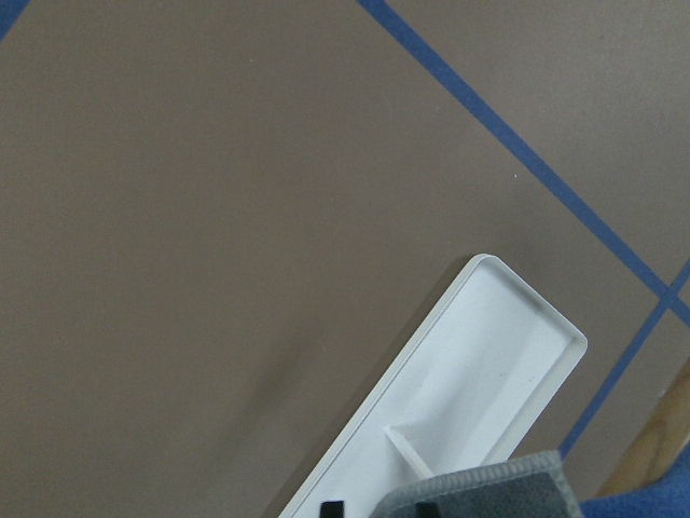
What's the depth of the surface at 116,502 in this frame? 25.8cm
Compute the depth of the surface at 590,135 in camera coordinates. 30.3cm
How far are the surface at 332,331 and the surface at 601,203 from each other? 18.8cm
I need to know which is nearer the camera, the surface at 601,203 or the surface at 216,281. the surface at 216,281
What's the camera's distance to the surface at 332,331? 27.6cm
